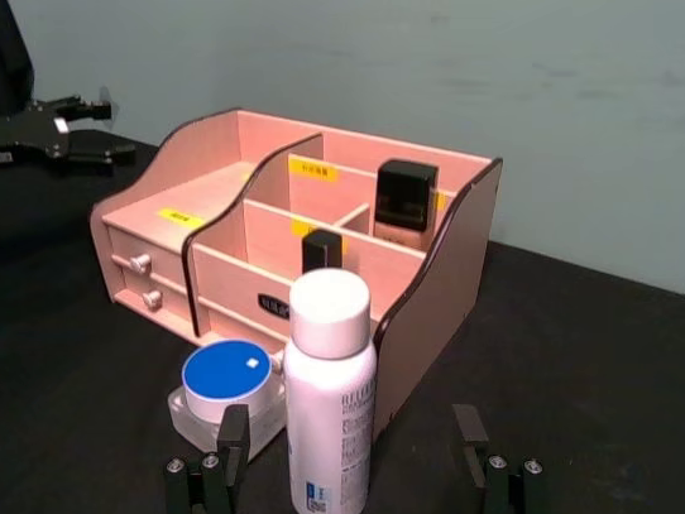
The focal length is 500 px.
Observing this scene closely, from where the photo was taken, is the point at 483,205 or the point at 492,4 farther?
the point at 492,4

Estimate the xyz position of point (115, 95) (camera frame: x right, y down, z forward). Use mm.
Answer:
(-394, -281, 850)

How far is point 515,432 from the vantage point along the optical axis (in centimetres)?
32.8

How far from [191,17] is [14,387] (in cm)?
54.4

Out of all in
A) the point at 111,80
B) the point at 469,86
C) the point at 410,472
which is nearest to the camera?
the point at 410,472

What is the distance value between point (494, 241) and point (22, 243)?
526 mm

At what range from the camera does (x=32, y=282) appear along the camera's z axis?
47.1cm

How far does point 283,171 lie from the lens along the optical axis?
42.6 cm

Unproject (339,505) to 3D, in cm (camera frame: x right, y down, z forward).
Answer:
(-0.2, 13.1, 26.0)

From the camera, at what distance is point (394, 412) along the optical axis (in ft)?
1.11

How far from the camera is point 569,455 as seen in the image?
0.31 m

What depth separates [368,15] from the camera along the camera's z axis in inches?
21.61

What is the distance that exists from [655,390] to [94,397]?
404 millimetres

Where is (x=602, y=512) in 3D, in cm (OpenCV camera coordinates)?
(14.7, 14.5, 28.2)

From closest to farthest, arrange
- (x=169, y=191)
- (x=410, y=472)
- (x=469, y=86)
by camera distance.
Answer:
(x=410, y=472)
(x=169, y=191)
(x=469, y=86)

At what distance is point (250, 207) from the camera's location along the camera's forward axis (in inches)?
15.36

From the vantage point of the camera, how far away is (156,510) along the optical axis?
0.901 feet

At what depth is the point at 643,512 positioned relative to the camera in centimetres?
28.3

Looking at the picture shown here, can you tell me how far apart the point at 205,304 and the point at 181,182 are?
153mm

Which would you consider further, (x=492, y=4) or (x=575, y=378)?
(x=492, y=4)

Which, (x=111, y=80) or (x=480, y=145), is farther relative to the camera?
(x=111, y=80)

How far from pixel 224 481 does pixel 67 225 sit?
1.781ft

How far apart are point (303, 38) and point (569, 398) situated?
19.24 inches
